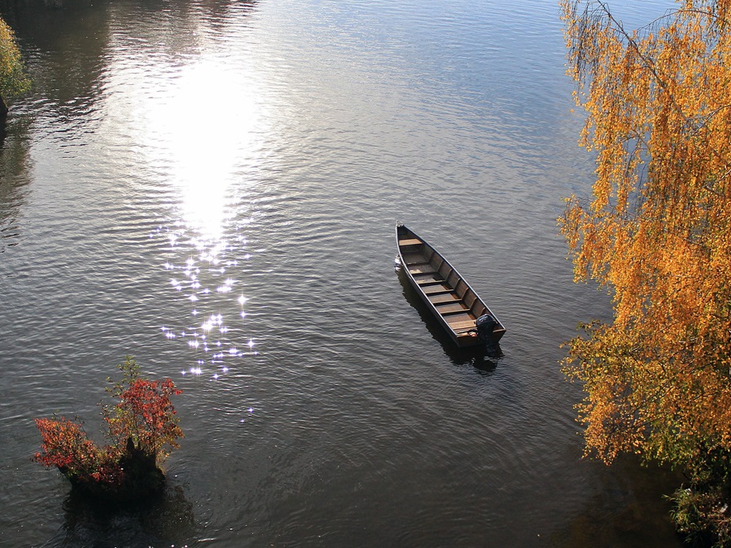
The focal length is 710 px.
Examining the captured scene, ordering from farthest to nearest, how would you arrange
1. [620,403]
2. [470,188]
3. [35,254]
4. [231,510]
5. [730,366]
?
[470,188]
[35,254]
[620,403]
[231,510]
[730,366]

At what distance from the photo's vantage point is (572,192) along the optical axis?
48.9 metres

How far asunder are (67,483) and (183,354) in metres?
8.71

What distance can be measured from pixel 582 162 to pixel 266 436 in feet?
120

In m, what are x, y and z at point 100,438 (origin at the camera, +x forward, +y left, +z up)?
(26.94, 9.87, -6.14)

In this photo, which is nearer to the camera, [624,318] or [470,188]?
[624,318]

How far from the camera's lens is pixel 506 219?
1809 inches

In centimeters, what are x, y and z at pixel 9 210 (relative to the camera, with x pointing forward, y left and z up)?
(4545, 2211, 395)

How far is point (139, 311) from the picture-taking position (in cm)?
3555

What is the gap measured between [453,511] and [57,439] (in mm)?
13324

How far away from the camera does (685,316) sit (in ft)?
57.5

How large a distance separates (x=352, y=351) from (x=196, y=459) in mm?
9285

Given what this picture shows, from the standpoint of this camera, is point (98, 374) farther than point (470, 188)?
No

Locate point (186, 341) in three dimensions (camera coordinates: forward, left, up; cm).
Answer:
(3341, 828, -315)

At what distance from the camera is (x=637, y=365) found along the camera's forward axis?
21.3 meters

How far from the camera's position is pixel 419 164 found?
176 feet

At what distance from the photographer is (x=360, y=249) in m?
42.3

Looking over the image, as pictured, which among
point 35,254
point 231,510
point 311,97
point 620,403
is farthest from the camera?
point 311,97

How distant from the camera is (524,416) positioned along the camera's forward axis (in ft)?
95.1

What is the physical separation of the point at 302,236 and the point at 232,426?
57.7 ft

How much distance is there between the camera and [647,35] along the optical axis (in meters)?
18.2

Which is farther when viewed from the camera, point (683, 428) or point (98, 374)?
point (98, 374)

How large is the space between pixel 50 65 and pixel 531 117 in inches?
1828
